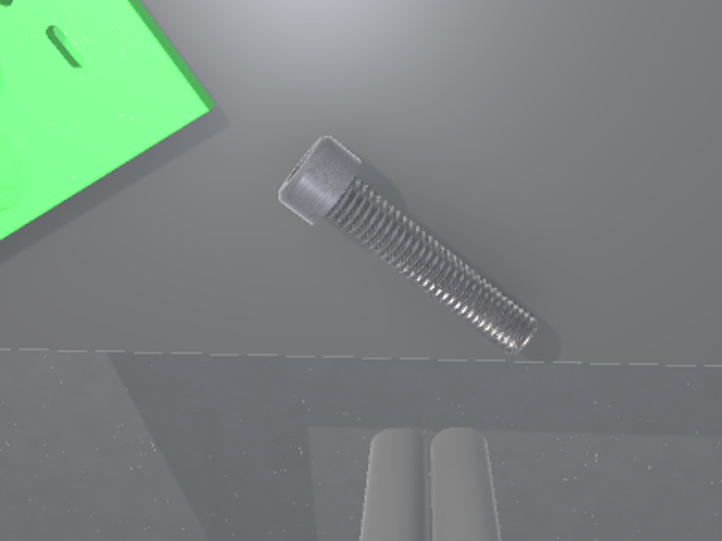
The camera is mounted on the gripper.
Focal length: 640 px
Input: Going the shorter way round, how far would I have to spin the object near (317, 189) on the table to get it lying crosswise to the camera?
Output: 38°
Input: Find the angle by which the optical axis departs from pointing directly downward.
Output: 31°
